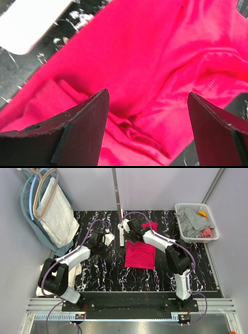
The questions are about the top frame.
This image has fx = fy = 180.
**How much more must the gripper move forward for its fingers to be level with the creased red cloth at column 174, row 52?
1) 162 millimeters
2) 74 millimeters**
2

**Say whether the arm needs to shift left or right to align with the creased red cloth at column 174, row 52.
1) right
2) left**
1

